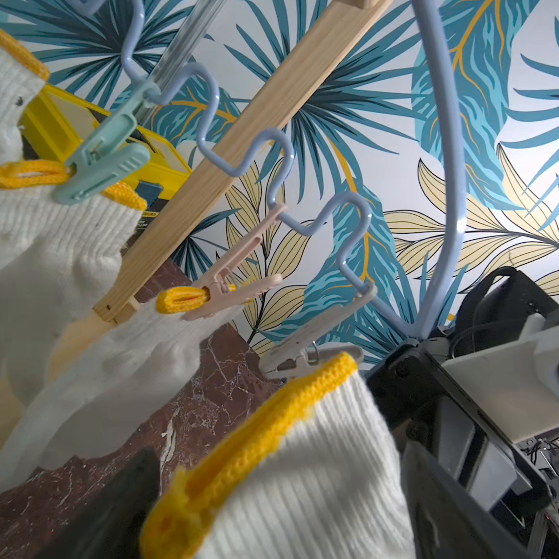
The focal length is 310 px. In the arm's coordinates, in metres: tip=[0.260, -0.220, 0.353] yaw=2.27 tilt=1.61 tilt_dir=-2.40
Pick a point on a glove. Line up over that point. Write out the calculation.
Glove: pixel (21, 274)
Where the gripper would land: (280, 455)
Offset right in the image: about -0.125 m
Offset up in the image: about 0.121 m
Image right, in the arm's axes = (cos(yaw), sin(yaw)) = (cos(2.27), sin(2.27)) = (-0.644, 0.765)
Image up, in the arm's axes = (-sin(yaw), cos(yaw)) = (-0.765, -0.644)
Move = offset right * image right + offset up * image up = -0.125 * (-0.644, 0.765) + 0.121 * (-0.765, -0.644) = (-0.012, -0.174) m
Goal = tip + move = (0.260, -0.220) + (-0.012, -0.174) = (0.248, -0.394) m
Distance to move = sqrt((-0.012)^2 + (-0.174)^2) = 0.174 m
Lined up before the move (within 0.02 m)? 0.174 >= 0.02, so no
